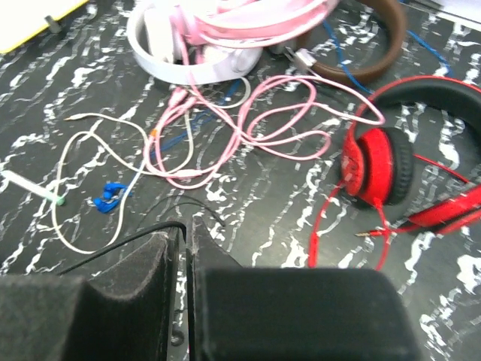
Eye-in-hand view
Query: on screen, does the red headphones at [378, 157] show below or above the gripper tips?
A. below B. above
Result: B. above
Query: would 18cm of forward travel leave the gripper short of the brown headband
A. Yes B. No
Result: A. Yes
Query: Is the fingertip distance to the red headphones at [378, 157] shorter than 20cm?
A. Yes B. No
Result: B. No
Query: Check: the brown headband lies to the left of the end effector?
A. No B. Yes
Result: A. No
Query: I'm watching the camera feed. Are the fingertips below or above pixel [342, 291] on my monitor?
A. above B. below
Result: A. above
